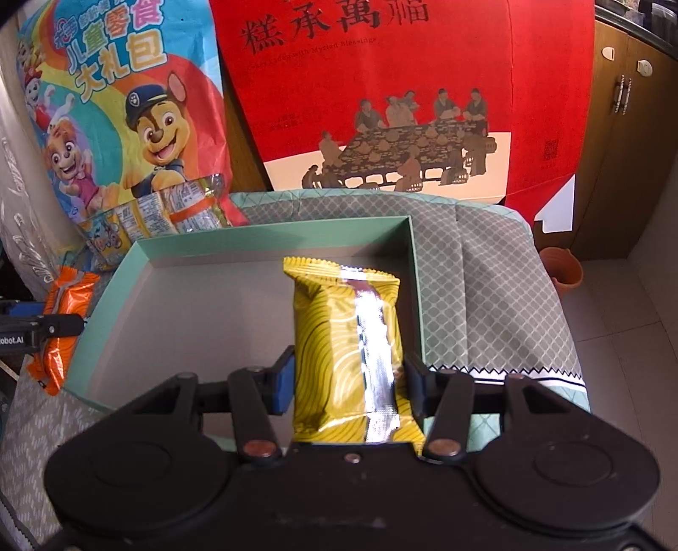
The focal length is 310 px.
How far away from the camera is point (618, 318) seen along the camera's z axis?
788 mm

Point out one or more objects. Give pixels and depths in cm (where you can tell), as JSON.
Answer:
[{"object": "glossy yellow foil packet", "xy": [334, 338], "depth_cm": 11.5}, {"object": "orange packet", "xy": [64, 305]}, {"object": "grey diamond-patterned cloth", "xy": [487, 296], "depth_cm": 31.0}]

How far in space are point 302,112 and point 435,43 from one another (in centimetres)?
19.1

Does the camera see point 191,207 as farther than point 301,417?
Yes

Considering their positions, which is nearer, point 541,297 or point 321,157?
point 541,297

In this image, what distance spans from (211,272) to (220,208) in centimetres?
8.9

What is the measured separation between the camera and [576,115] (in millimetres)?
368

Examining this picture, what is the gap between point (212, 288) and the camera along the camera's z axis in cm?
37.2

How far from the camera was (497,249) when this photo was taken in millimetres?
363

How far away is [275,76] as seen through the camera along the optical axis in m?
0.323

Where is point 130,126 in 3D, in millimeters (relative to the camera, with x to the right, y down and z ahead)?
(-307, -213, 322)

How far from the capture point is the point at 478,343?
0.283m

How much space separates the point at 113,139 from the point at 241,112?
0.200m

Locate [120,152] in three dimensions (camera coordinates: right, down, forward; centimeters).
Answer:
(-33.2, -18.3, 33.7)

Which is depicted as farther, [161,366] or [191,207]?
[191,207]

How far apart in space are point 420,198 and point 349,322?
0.348 meters

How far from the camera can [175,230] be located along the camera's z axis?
15.26 inches

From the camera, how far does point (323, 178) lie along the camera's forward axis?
1.446ft
